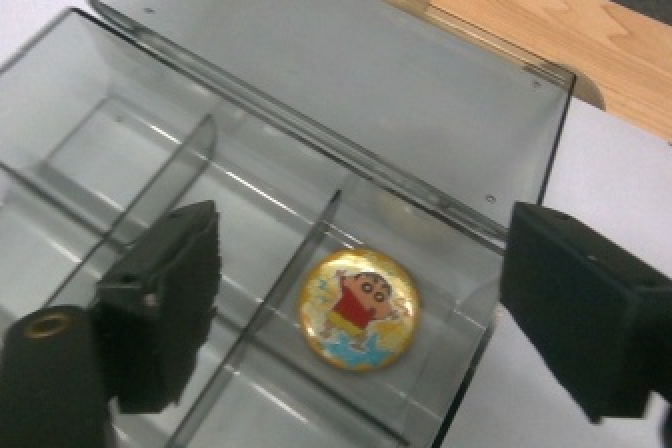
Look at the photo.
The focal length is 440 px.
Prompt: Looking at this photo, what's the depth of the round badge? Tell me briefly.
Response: Depth: 16.1 cm.

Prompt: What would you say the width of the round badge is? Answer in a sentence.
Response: I'd put it at 4.4 cm.

